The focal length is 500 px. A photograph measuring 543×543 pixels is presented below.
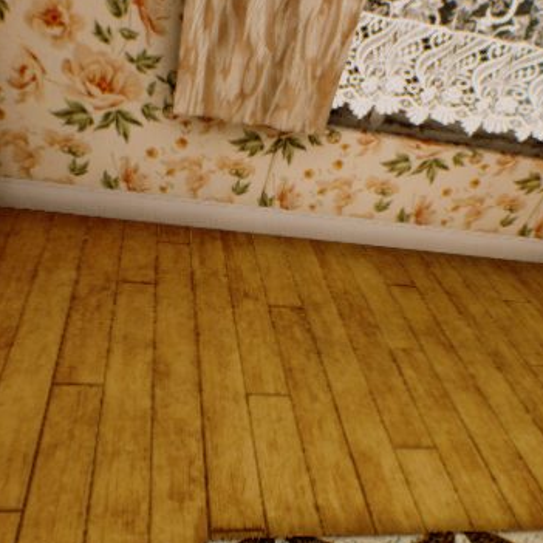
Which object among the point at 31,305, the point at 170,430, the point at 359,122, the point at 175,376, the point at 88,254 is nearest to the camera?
the point at 170,430

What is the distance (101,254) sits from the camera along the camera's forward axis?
2305mm

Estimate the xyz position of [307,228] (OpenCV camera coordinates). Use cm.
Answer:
(19, -24, 282)

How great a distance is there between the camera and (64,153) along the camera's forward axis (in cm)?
234

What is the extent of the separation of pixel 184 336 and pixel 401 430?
0.91 metres

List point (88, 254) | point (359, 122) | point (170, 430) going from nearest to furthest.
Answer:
point (170, 430), point (88, 254), point (359, 122)

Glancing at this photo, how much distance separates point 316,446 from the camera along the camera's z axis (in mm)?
1709

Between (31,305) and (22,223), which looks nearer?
(31,305)

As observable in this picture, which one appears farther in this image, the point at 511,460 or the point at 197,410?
the point at 511,460

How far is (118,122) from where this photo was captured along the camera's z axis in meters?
2.30

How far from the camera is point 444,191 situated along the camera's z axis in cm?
284

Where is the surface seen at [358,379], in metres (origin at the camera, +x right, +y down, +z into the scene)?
(0.35, 0.45, 2.02)

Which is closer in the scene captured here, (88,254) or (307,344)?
(307,344)

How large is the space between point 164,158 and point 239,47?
64 centimetres

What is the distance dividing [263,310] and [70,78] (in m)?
1.33

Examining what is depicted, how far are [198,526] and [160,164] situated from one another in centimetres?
169

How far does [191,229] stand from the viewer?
266 centimetres

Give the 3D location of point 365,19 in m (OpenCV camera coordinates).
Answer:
(7.77, -21.04, 43.13)

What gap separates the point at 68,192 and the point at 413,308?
1831mm

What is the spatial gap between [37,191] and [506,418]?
7.77 ft

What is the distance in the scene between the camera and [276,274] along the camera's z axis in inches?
98.4

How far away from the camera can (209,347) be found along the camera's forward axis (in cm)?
198

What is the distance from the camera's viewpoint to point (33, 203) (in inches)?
96.5
